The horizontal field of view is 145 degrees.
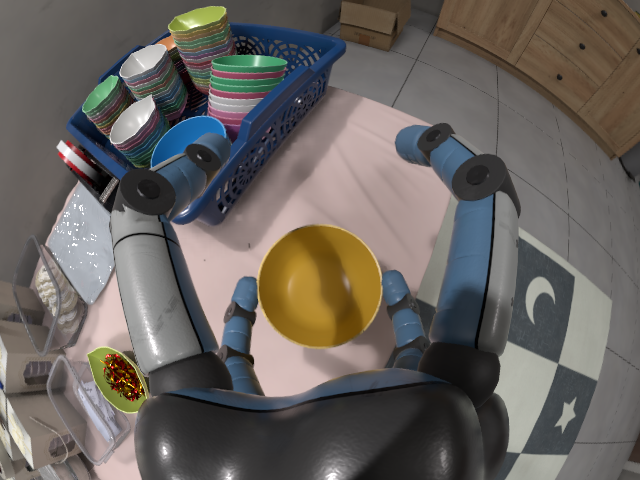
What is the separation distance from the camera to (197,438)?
0.088 ft

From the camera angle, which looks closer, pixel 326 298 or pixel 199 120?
pixel 326 298

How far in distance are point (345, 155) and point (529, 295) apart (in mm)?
678

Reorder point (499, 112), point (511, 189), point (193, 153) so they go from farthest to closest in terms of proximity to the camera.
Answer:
point (499, 112) > point (193, 153) > point (511, 189)

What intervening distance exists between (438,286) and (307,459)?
0.614 m

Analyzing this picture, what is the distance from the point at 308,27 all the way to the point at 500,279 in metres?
1.148

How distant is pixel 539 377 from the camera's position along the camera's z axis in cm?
46.4

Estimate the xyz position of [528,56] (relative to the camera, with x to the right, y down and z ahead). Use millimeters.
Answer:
(1035, -911, 703)

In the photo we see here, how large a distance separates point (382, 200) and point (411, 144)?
0.615 feet

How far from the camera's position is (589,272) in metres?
0.560

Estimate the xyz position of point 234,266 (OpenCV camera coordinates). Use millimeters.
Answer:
(-91, 28, 257)

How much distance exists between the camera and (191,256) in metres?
0.259

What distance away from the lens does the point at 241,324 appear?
0.460ft

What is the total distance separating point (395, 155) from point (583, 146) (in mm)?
1455

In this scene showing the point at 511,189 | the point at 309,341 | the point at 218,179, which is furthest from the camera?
the point at 218,179

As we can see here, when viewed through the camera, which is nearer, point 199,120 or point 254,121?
point 254,121

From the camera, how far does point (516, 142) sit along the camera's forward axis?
28.19 inches

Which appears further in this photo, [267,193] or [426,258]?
[267,193]

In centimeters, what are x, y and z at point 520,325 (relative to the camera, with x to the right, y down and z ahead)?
(55.6, 23.7, 51.8)

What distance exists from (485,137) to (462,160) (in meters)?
0.912

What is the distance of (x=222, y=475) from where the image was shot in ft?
0.078

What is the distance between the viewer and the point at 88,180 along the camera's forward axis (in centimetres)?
23.6

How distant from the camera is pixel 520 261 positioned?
0.572 meters
